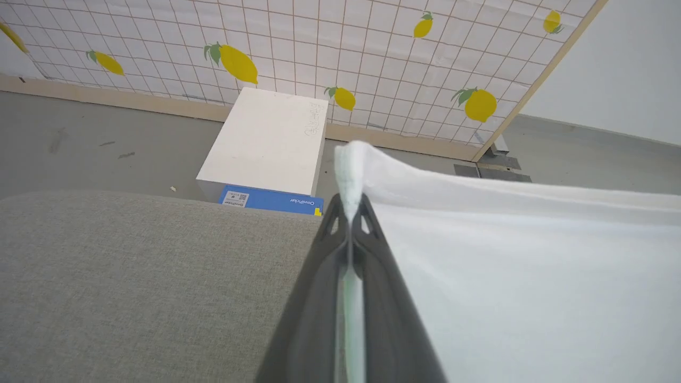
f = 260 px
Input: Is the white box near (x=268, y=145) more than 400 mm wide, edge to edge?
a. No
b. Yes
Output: a. No
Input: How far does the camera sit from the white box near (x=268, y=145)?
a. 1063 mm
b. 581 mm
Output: b. 581 mm
